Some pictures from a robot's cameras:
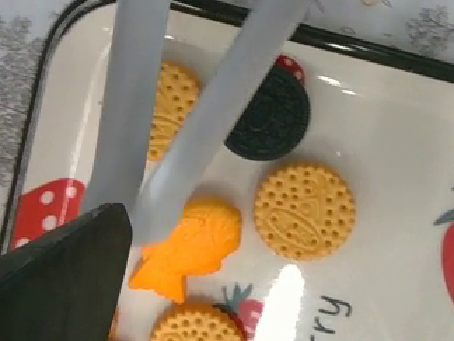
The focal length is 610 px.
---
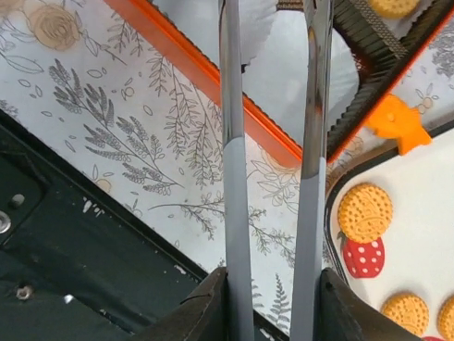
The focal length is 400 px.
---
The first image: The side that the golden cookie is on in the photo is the right.
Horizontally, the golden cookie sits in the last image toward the right.
